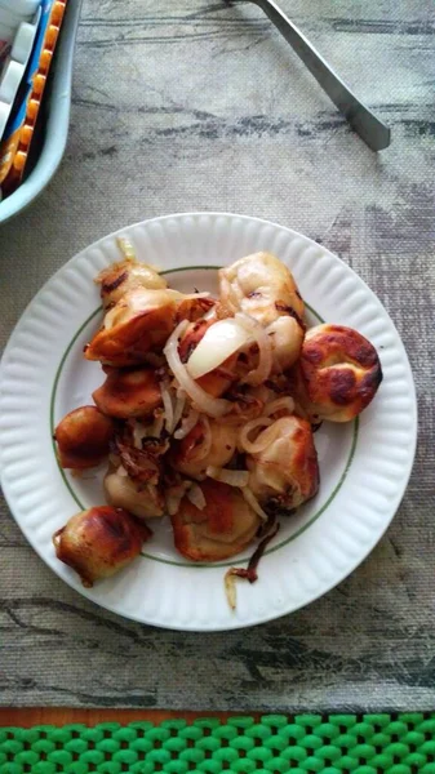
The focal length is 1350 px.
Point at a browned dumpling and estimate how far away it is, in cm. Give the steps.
Pixel: (142, 324)
Endpoints: (85, 356), (207, 298)
Apparent size = sqrt((207 - 85)**2 + (356 - 298)**2) = 135 px
Physical size ~ 7.4 cm
Depth = focal length * physical size / apparent size = 1350 * 7.4 / 135 = 74.0 cm
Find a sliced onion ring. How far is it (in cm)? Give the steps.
Pixel: (187, 379)
Endpoints: (168, 338), (214, 416)
Apparent size = sqrt((214 - 168)**2 + (416 - 338)**2) = 91 px
Physical size ~ 4.9 cm
Depth = focal length * physical size / apparent size = 1350 * 4.9 / 91 = 72.7 cm
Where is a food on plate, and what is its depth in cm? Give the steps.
Pixel: (207, 413)
Endpoints: (83, 578), (297, 289)
Apparent size = sqrt((297 - 83)**2 + (578 - 289)**2) = 360 px
Physical size ~ 19.9 cm
Depth = focal length * physical size / apparent size = 1350 * 19.9 / 360 = 74.6 cm
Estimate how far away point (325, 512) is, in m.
0.759
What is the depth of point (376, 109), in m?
0.866
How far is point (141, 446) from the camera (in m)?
0.745
